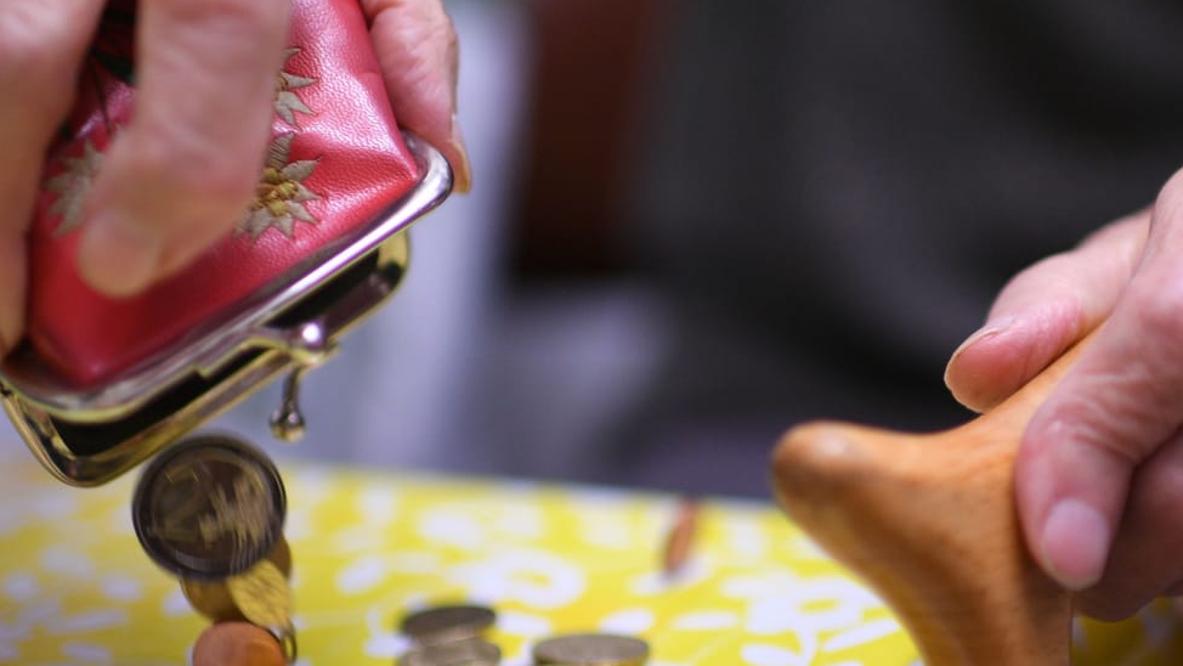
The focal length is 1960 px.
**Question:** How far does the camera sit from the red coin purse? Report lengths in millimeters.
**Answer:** 289

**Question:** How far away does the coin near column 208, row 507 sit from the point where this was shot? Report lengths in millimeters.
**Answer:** 319

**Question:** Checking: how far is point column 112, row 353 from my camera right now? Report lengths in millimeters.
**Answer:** 283

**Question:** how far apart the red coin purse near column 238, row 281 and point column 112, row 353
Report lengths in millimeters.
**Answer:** 20

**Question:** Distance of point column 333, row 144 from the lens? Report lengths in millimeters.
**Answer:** 303

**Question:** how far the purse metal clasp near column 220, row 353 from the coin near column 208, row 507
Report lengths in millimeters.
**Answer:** 41

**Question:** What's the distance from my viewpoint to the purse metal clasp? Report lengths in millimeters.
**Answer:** 289

